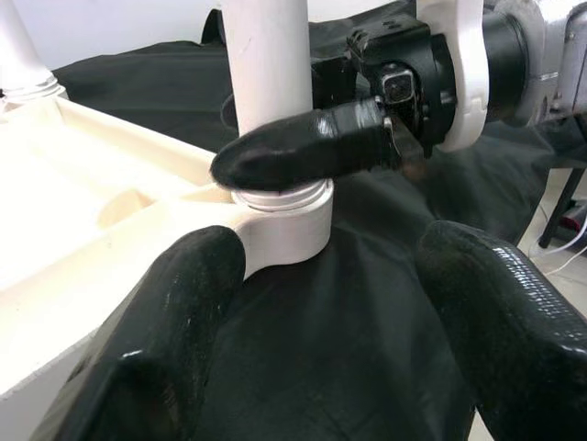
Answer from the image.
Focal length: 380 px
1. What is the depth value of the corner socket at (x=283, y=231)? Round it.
18 centimeters
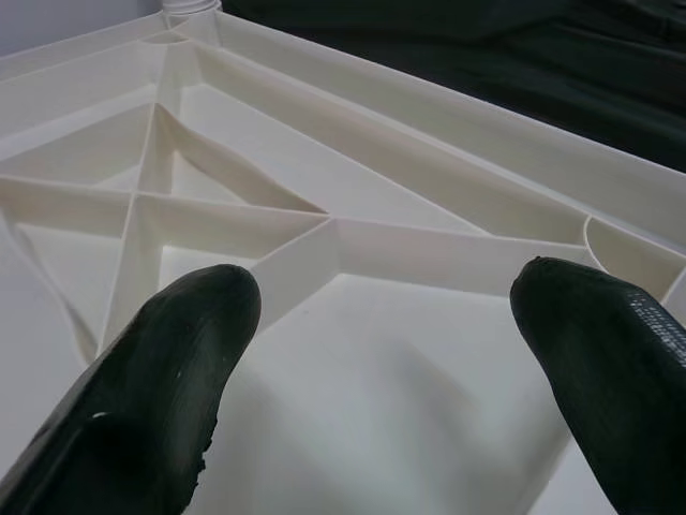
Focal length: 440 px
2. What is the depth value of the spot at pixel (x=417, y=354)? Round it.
15 centimeters
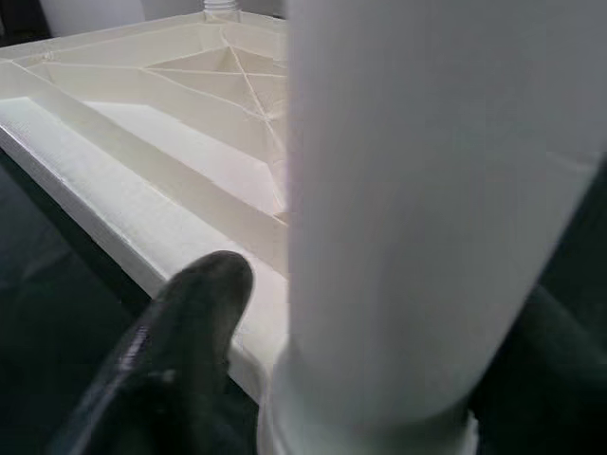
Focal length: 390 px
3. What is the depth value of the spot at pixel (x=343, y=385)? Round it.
6 centimeters
